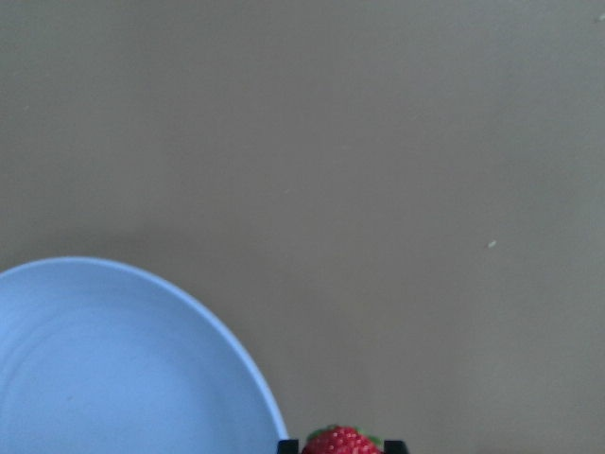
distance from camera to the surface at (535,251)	210 mm.
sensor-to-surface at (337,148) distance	230 mm.
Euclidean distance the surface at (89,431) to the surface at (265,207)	164 mm.
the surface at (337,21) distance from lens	231 mm.
